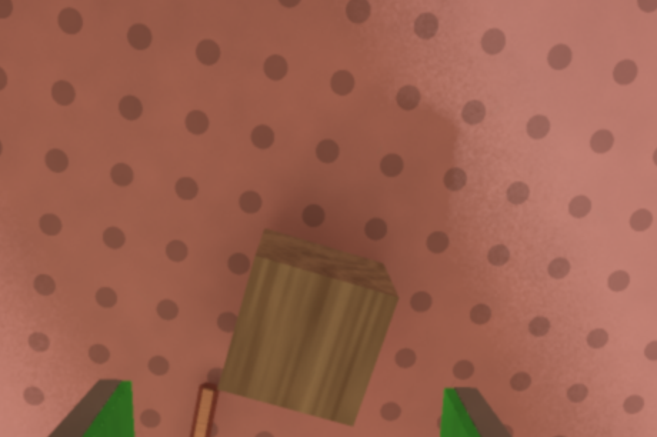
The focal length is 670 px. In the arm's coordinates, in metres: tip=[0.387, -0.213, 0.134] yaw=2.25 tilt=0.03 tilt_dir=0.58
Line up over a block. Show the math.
Block: pixel (309, 329)
Where the gripper would land: (294, 319)
Offset right in the image ≈ 0.005 m
Offset up in the image ≈ -0.004 m
Image right, in the arm's axes = (cos(yaw), sin(yaw)) = (cos(2.25), sin(2.25)) = (-0.628, 0.778)
Image up, in the arm's axes = (-sin(yaw), cos(yaw)) = (-0.778, -0.628)
Move = offset right × image right + offset up × image up = 0.005 × (-0.628, 0.778) + (-0.004) × (-0.778, -0.628) = (0.000, 0.006) m
Target = tip + move = (0.387, -0.213) + (0.000, 0.006) = (0.387, -0.207) m
Length of the move = √(0.000² + 0.006²) = 0.006 m
Lined up already (within 0.02 m)? 0.006 < 0.02, so yes
